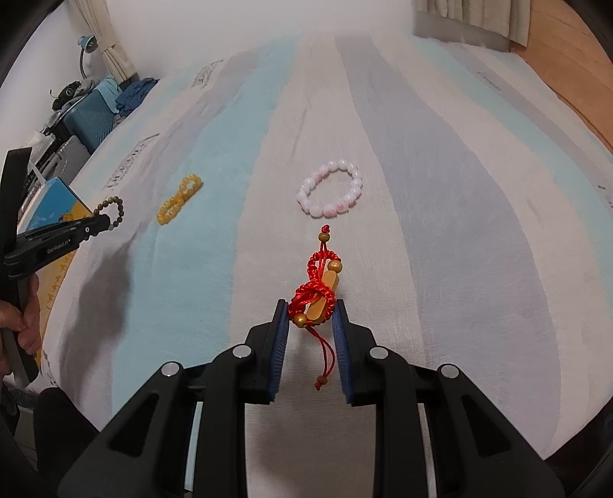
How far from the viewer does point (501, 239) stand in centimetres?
18.2

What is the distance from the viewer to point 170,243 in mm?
235

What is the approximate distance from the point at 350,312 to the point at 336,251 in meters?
0.054

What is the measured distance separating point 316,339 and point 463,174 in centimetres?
24.6

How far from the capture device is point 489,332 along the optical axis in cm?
14.3

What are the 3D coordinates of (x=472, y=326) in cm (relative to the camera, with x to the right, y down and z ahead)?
(12.6, 6.1, 14.9)

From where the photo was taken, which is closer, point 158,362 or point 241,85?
point 158,362

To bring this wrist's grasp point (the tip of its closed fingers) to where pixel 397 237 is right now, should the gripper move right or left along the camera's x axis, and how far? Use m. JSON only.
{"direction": "right", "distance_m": 0.073}

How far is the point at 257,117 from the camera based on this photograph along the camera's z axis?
382mm

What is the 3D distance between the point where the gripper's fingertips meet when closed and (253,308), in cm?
7.5

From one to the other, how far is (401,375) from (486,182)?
272 mm

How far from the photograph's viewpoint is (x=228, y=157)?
12.24 inches

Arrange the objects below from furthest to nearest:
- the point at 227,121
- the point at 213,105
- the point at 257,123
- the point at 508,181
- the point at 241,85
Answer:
the point at 241,85
the point at 213,105
the point at 227,121
the point at 257,123
the point at 508,181

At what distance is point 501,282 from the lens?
161mm

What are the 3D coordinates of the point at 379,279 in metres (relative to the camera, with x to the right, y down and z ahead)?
(0.053, 0.024, 0.182)

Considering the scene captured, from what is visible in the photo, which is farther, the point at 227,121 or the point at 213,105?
the point at 213,105

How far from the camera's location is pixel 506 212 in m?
0.196

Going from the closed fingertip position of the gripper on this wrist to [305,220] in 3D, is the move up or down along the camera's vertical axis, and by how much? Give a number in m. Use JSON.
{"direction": "up", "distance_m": 0.063}

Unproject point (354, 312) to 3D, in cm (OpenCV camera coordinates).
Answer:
(3.1, 4.7, 17.2)

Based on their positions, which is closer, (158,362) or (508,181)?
(158,362)

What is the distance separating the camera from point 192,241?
0.230 meters

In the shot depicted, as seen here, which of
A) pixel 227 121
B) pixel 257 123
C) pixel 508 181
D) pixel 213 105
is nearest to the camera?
pixel 508 181

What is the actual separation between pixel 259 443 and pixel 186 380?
0.388 feet

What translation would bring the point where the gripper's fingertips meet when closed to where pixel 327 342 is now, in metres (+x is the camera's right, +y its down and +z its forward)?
(0.009, 0.029, 0.029)

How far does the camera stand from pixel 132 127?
585 millimetres

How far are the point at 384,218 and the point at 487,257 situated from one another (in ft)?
0.357

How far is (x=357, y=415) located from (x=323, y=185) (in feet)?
0.699
